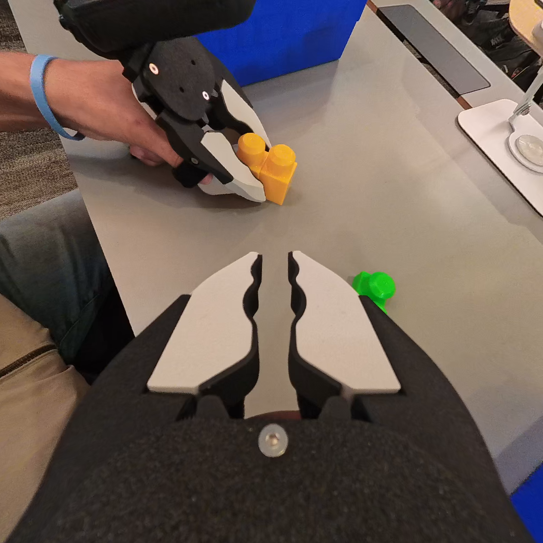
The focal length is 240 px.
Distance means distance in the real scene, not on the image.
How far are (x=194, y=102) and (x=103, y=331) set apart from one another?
0.40 metres

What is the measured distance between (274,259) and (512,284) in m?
0.30

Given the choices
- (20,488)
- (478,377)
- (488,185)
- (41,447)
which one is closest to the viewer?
(20,488)

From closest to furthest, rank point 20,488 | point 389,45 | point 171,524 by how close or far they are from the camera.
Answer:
1. point 171,524
2. point 20,488
3. point 389,45

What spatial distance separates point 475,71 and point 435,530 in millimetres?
698

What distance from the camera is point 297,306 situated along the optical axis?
0.333 feet

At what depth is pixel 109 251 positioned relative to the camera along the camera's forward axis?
237 millimetres

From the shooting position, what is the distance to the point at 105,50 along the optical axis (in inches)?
6.36

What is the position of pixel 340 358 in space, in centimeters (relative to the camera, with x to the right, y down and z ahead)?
(2.0, 2.5, 7.0)

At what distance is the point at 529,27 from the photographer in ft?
0.92

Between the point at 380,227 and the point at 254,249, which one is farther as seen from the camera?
the point at 380,227

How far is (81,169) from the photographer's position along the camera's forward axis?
0.26m

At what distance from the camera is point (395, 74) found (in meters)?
0.41

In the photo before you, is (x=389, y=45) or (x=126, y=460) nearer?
(x=126, y=460)

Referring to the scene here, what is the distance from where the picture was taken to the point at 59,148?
1095mm

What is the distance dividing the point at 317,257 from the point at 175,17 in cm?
21.0

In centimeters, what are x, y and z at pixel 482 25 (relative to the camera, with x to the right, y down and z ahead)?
(181.1, -210.0, 204.4)

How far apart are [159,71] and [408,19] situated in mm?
600

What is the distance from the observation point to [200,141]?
20.1 centimetres

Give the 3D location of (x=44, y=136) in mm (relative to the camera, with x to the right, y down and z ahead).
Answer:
(-1007, -599, 1103)

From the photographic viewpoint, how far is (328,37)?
13.83 inches

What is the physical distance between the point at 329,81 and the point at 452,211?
27.1 centimetres

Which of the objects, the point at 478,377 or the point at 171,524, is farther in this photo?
the point at 478,377
